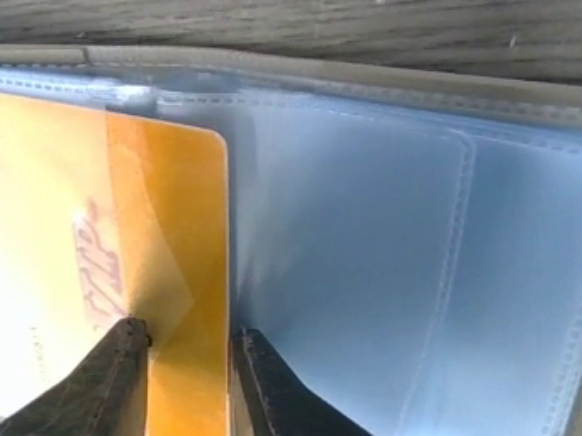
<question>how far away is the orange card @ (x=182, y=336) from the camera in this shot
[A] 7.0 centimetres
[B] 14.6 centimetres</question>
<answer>B</answer>
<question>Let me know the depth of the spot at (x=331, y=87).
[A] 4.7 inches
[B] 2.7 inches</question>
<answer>A</answer>
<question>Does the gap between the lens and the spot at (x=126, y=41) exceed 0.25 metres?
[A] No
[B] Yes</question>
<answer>A</answer>
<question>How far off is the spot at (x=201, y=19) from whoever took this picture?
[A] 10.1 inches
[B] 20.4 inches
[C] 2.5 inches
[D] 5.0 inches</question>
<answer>D</answer>
